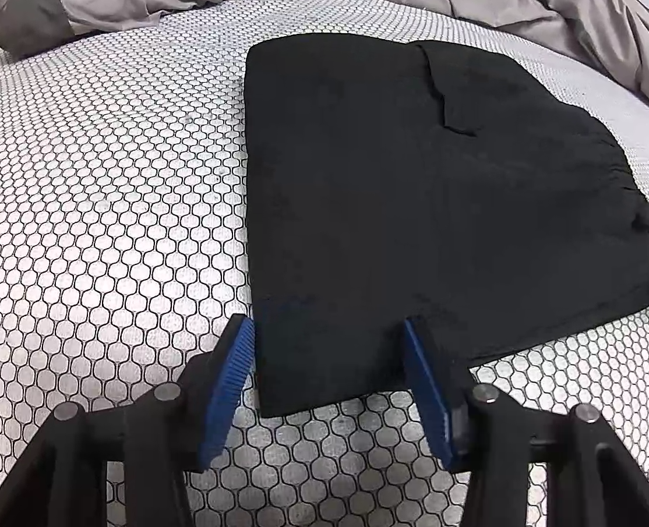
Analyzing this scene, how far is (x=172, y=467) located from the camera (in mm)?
56

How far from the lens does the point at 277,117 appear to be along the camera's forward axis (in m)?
0.18

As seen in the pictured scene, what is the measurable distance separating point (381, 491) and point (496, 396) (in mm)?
74

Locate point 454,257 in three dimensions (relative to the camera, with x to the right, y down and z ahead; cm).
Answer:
(5.6, -0.2, 14.8)

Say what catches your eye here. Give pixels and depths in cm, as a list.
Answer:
- honeycomb-patterned mattress (46, 215): 15.6 cm
- black pants (396, 191): 16.1 cm

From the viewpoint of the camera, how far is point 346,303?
131mm

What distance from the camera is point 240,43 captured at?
296 mm

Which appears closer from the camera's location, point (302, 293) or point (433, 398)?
point (433, 398)

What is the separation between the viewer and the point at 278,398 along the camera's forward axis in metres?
0.12

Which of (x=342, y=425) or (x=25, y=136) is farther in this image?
(x=25, y=136)

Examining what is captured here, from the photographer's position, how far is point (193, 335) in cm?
14.2

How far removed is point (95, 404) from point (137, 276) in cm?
6.1

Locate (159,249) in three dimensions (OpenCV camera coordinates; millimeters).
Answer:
(-78, -6, 160)

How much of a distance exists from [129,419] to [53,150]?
0.686ft

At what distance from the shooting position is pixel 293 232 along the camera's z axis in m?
0.14

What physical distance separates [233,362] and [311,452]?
0.06m

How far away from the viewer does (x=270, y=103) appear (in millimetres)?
186

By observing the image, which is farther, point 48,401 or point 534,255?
point 534,255
